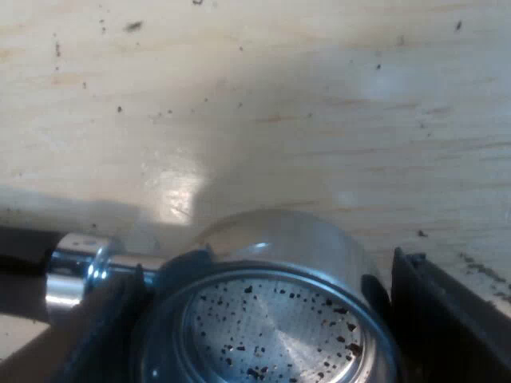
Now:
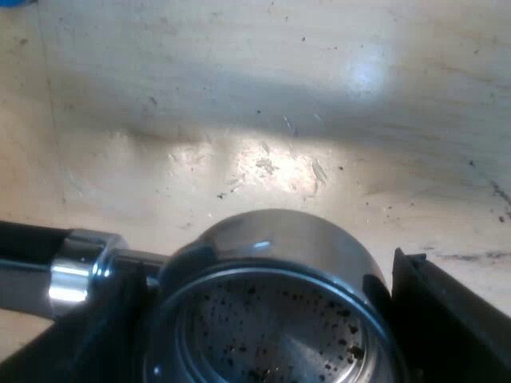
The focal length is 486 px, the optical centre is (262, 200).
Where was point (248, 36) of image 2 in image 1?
[39, 124]
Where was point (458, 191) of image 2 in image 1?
hidden
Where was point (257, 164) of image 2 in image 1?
hidden
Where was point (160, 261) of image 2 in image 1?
moved
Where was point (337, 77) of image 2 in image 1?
[185, 154]
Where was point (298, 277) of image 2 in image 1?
moved
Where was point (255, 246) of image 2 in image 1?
moved
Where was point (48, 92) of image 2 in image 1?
out of view
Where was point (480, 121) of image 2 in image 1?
[414, 170]
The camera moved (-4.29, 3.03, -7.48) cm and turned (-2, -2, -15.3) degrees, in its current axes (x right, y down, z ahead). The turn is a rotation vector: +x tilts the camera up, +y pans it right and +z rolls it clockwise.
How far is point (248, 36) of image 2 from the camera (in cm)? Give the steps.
In image 1: (39, 124)
Lens distortion: small
Corrected for the turn = (39, 124) rotated by (2, 2, 15.3) degrees = (87, 54)
Shift in x = 87 - 248 = -161 px
Pixels from centre = 87 - 262 = -175 px
Depth = (focal length · move right - pixels from centre · move ahead) / shift = (486 · (-4.29) - (-175) · (-7.48)) / (-161) = (-2084.94 - 1309) / (-161) = -3393.94 / (-161) = 21.1 cm
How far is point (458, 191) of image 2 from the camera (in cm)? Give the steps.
In image 1: hidden, so can't triangulate
Depth ≈ 20.4 cm
